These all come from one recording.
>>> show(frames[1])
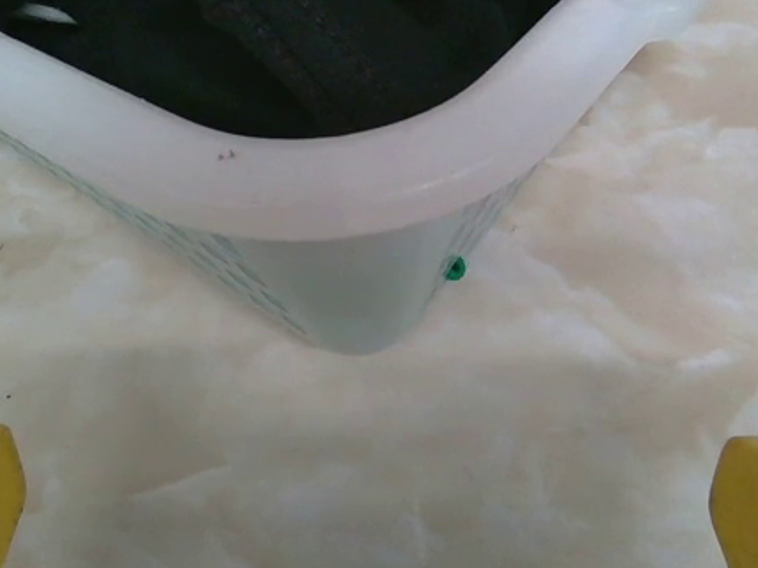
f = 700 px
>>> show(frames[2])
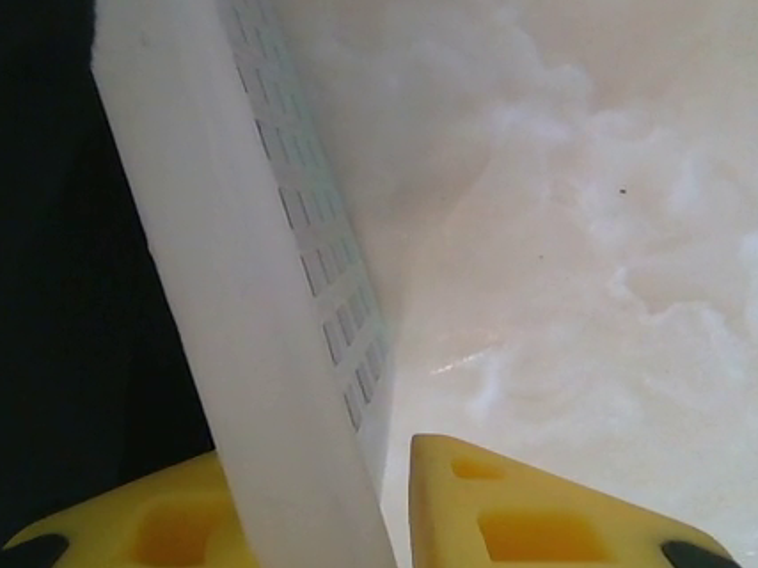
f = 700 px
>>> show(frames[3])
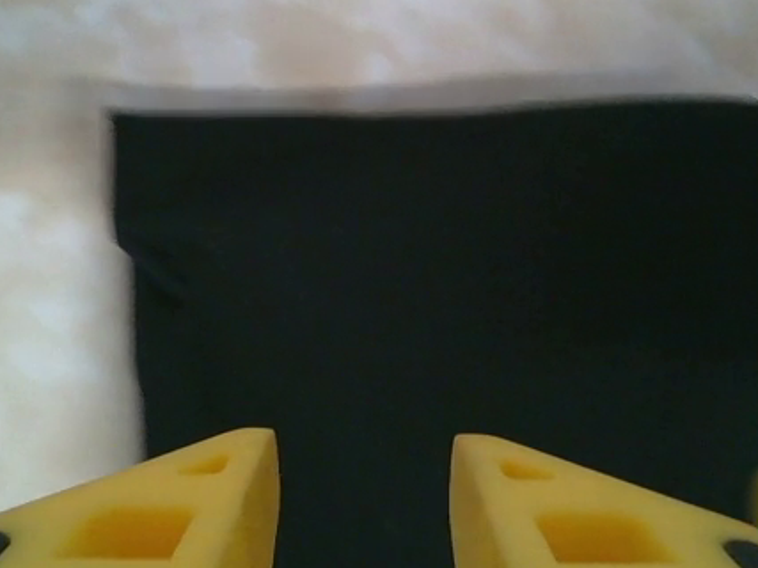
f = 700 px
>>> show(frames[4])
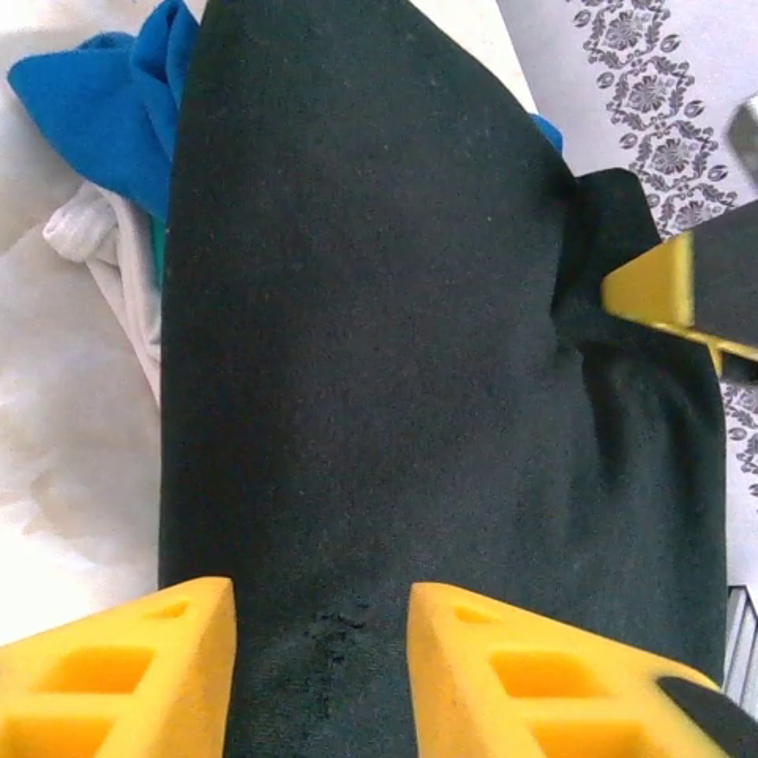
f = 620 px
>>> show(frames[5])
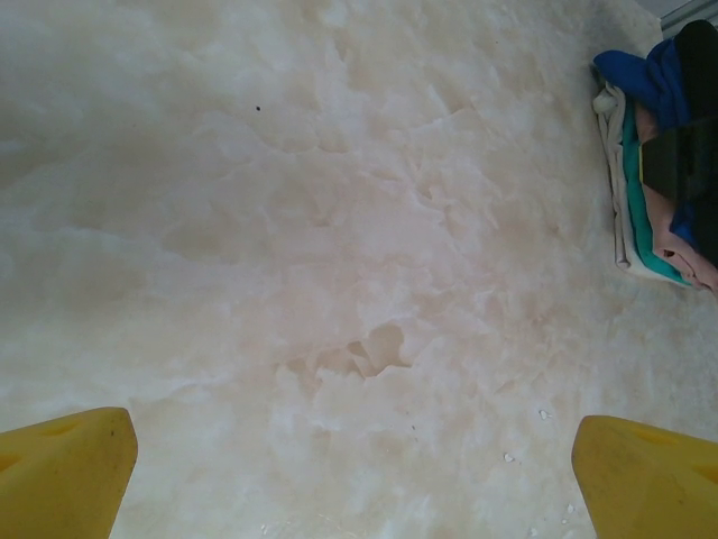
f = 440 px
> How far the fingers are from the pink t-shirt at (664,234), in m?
approx. 0.413 m
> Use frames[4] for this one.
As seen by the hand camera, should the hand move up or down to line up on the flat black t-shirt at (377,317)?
up
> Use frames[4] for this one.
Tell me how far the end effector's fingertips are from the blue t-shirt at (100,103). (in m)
approx. 0.178 m
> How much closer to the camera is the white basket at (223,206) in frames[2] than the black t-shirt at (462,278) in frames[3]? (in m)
0.184 m
